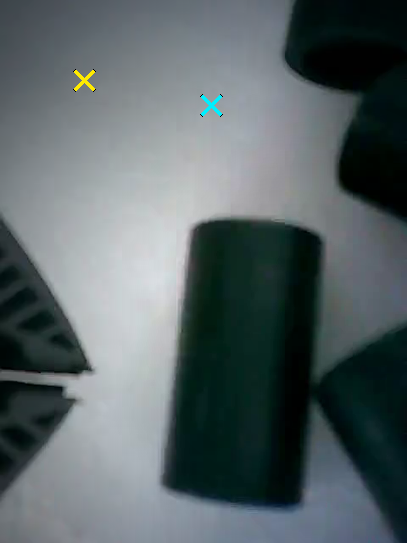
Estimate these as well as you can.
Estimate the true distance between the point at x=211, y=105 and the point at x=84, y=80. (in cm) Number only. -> 5.0
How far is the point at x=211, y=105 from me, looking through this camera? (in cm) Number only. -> 15.9
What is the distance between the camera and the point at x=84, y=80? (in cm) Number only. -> 14.0
